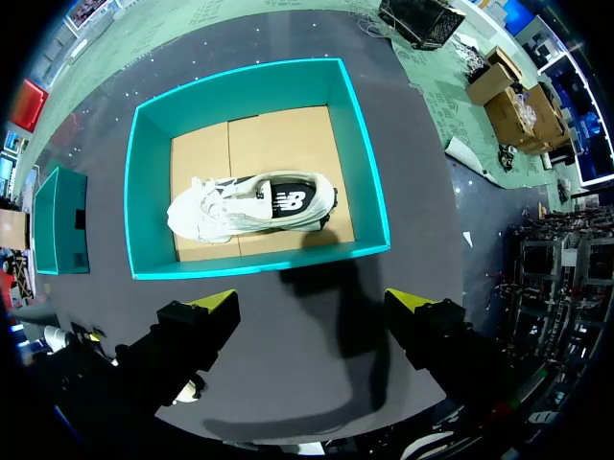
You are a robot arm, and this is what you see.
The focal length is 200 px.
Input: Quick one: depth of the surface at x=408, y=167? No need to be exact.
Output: Around 392 millimeters.
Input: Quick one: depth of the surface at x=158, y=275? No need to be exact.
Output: Around 210 millimeters.
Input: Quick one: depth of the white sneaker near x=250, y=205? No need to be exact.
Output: Around 274 millimeters.
